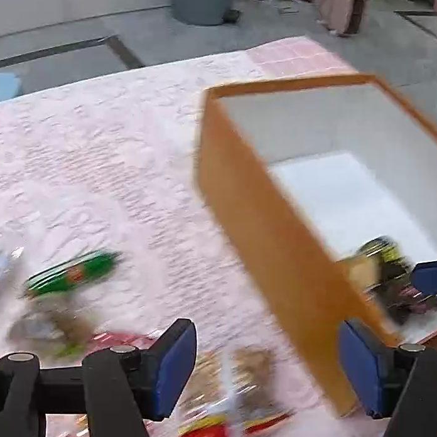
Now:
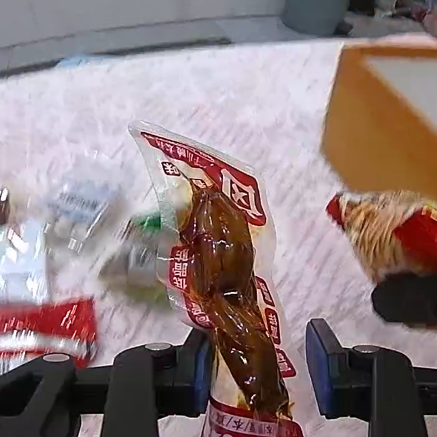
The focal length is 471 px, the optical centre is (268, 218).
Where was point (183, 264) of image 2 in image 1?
hidden
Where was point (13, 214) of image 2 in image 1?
out of view
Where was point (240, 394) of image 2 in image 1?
out of view
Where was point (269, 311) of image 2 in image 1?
hidden
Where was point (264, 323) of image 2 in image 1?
hidden
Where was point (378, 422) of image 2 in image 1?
on the gripper
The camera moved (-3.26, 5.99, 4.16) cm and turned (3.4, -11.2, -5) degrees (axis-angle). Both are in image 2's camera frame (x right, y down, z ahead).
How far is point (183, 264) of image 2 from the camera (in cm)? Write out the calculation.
Same point in image 1: hidden, so can't triangulate
Estimated depth ~ 15.3 cm
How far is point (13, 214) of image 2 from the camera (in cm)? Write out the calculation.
Same point in image 1: out of view, so can't triangulate
Estimated depth ~ 33.5 cm
